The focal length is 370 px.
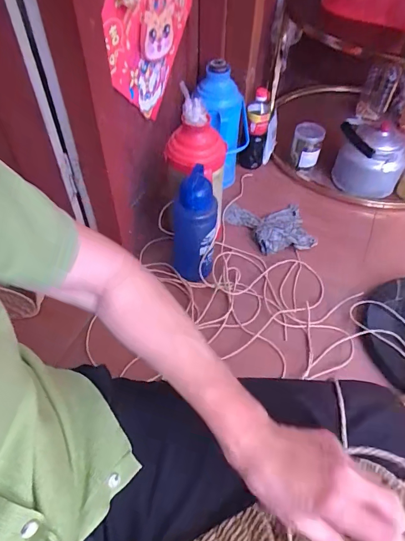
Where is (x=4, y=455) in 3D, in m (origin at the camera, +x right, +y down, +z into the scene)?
(-0.155, 0.144, 0.291)

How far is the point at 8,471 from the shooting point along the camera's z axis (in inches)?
11.37

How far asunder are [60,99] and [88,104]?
5.8 centimetres

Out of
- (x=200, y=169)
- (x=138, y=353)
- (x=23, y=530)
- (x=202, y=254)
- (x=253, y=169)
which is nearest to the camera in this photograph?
(x=23, y=530)

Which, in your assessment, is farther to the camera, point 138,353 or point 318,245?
point 318,245

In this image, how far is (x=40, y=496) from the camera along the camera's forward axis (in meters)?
0.30

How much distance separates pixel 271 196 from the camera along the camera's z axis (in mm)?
1225

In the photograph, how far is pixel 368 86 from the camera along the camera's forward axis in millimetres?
1375

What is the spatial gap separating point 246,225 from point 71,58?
2.185 feet

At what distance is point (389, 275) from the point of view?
1.12 metres

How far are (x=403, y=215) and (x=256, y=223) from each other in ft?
1.49

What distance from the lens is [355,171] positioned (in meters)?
1.20

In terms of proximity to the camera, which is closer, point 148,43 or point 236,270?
point 148,43

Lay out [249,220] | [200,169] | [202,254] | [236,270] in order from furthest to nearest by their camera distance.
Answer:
[249,220] > [236,270] > [202,254] > [200,169]

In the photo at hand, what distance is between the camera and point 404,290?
3.314 ft

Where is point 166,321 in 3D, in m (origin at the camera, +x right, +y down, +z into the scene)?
(-0.035, 0.049, 0.355)

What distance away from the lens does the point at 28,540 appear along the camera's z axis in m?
0.28

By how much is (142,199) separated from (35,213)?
0.98 metres

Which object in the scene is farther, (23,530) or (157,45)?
(157,45)

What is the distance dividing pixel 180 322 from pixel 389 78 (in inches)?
50.55

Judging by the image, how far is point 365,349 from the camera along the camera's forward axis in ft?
2.93

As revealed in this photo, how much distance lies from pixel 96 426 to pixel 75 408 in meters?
0.03

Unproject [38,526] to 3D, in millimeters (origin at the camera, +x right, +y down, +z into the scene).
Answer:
(-127, 197, 286)
